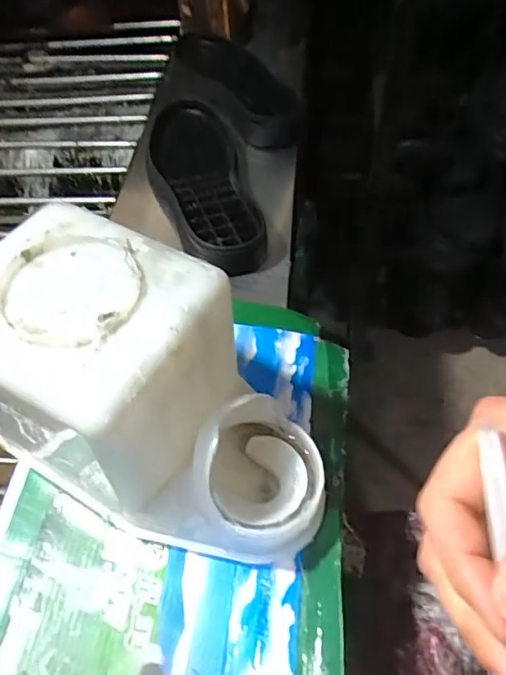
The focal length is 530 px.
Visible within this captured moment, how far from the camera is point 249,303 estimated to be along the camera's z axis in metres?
0.51

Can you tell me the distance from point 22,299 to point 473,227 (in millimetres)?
915

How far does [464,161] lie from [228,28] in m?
0.45

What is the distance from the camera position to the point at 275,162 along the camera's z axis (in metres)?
0.70

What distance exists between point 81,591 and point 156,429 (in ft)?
0.48

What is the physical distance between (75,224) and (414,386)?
1.07 m

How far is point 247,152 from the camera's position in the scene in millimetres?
689

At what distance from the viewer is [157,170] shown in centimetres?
62.0

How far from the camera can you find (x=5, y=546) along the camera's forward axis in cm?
37.8

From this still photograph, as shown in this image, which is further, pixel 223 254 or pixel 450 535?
pixel 223 254

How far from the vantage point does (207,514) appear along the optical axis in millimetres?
341

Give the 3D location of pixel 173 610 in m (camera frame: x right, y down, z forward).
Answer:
(-0.054, 0.185, 0.354)

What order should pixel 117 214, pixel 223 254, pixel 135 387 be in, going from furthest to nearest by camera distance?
pixel 117 214, pixel 223 254, pixel 135 387

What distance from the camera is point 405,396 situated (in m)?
1.26

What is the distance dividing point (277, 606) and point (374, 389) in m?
0.95

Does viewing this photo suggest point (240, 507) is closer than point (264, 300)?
Yes

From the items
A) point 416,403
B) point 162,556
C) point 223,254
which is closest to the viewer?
point 162,556

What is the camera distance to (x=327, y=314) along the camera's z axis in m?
1.40

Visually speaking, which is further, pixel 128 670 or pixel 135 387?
pixel 128 670

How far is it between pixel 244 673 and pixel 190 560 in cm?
7.8

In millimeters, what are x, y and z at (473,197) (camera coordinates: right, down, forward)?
(405, -257, 987)

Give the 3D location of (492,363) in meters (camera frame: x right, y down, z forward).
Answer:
(0.613, 0.066, 1.362)

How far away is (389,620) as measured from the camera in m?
0.45
